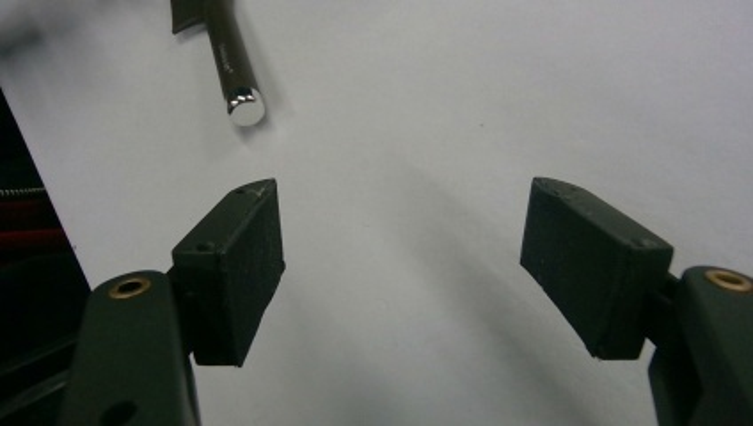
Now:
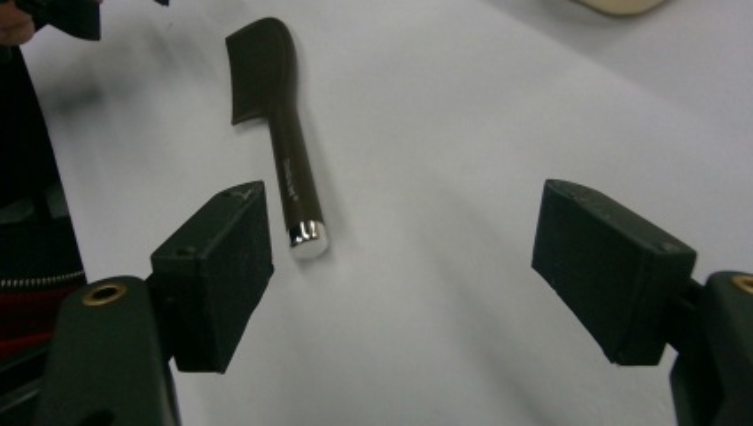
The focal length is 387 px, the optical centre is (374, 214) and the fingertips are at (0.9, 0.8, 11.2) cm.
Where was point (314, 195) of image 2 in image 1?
[250, 71]
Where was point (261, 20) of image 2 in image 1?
out of view
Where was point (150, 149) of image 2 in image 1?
[95, 73]
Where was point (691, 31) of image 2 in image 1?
out of view
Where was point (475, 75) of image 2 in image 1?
out of view
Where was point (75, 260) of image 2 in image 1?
[35, 181]
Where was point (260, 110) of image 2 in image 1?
[199, 16]
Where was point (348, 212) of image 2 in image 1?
[285, 89]
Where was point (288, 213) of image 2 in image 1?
[225, 83]
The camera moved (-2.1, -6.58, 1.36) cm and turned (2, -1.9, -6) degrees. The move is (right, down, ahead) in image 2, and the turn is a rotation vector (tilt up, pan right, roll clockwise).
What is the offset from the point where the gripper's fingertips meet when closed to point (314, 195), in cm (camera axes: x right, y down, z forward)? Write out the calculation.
Same point in image 1: (250, 71)
Lens distortion: small
Without the rotation = (250, 71) rotated by (-2, 1.9, 6) degrees = (280, 76)
Disparity in y = 76 − 195 = -119 px
Pixels from centre = 76 − 214 = -138 px
Depth = (focal length × move down − pixels from centre × move ahead) / disparity = (387 × (-6.58) − (-138) × 1.36) / (-119) = (-2546.46 − (-187.68)) / (-119) = -2358.78 / (-119) = 19.8 cm
Right of the camera = (x − centre x) × depth / focal length = (314 − 374) × 19.8 / 387 = -3.1 cm
Down from the camera = (y − centre y) × depth / focal length = (195 − 214) × 19.8 / 387 = -1.0 cm
Offset = (right, down, depth) − fingertips = (-3.1, -1.0, 19.8) − (0.9, 0.8, 11.2) = (-4.0, -1.8, 8.6) cm
Between the fingers? no
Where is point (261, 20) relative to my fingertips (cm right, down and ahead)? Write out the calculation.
Same point in image 1: out of view, so can't triangulate
Estimated depth ≈ 29.8 cm
Right of the camera ≈ -8.8 cm
Down from the camera ≈ -15.1 cm
Offset = (right, down, depth) − fingertips = (-8.8, -15.1, 29.8) − (0.9, 0.8, 11.2) = (-9.7, -15.9, 18.6) cm
Between the fingers? no
